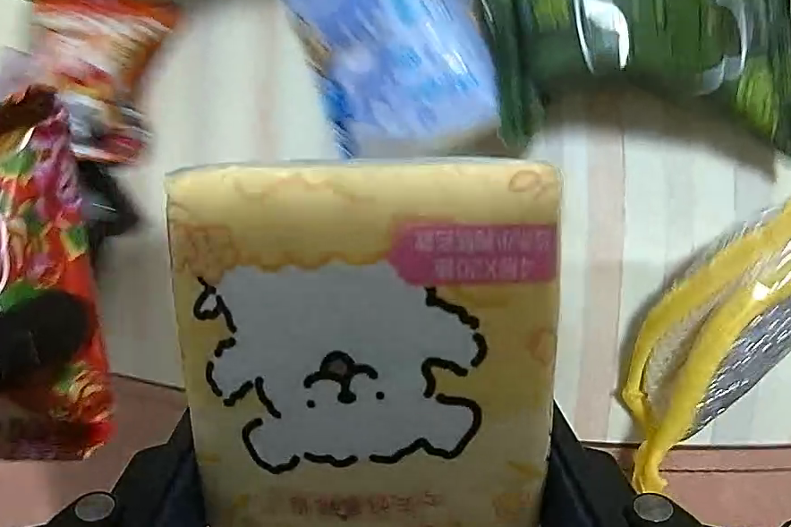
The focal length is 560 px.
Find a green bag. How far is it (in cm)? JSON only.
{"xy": [654, 43], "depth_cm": 14.2}
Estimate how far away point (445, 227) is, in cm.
7.9
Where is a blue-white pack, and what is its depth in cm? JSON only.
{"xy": [395, 34], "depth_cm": 16.3}
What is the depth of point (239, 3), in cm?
21.2
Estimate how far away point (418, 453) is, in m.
0.085
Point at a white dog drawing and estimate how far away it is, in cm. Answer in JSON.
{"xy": [368, 374], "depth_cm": 8.4}
